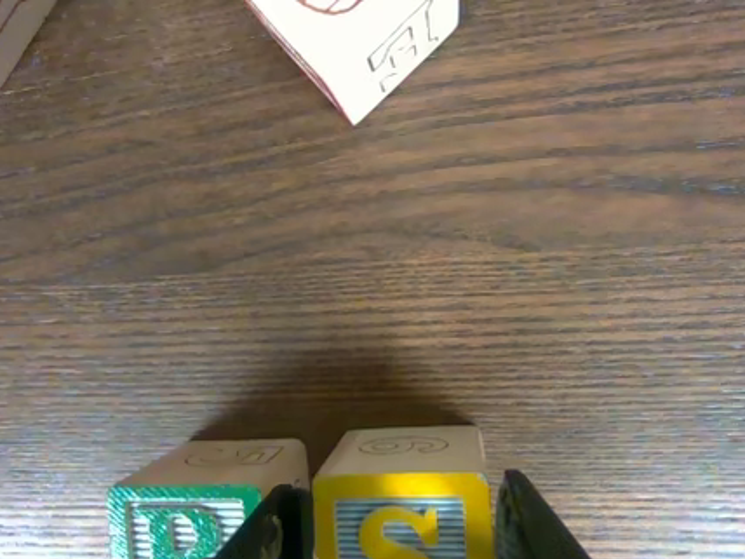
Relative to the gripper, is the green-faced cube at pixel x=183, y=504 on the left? Yes
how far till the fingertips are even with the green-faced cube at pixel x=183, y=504 5 mm
